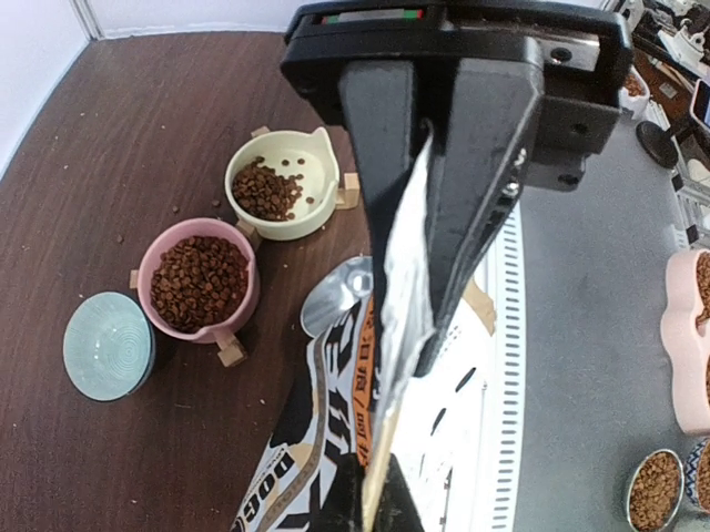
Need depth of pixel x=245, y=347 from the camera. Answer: 37.5 centimetres.
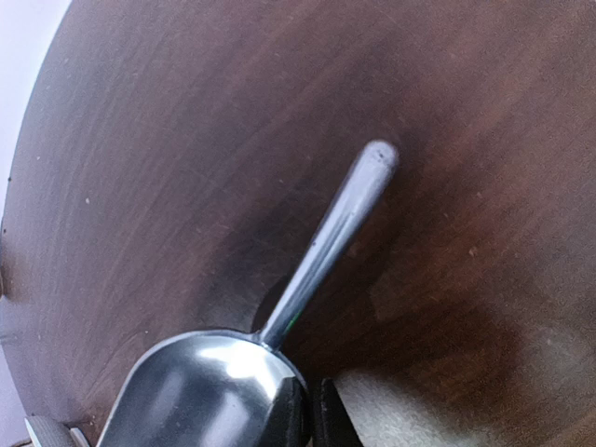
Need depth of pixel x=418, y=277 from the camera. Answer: 9.0 centimetres.
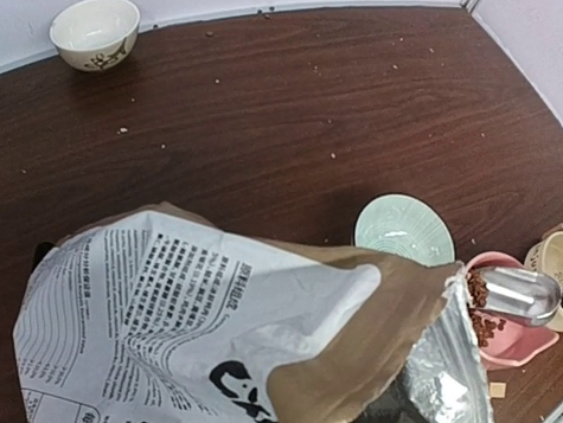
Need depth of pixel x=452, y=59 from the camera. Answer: 63.6 centimetres.
